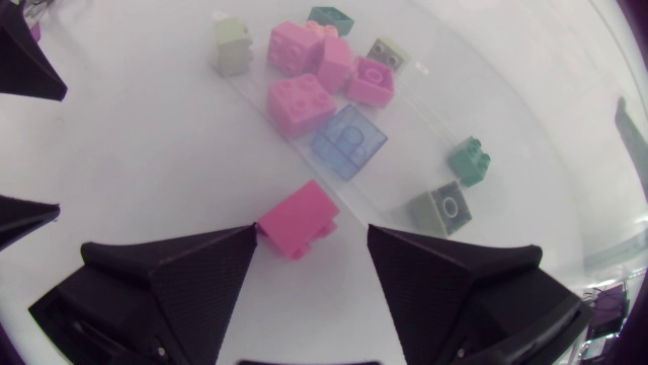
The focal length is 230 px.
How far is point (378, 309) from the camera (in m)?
0.112
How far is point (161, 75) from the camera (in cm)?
13.8
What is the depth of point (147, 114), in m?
0.123
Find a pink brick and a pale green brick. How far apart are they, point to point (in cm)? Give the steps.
Pink brick: at (297, 220), depth ≈ 9.3 cm
Pale green brick: at (233, 46), depth ≈ 12.6 cm
Difference in the image plane ≈ 11.0 cm
Depth difference = 12.6 - 9.3 = 3.3 cm
Total distance = √(difference in the image plane² + depth difference²) = √(11.0² + 3.3²) = 11.5 cm
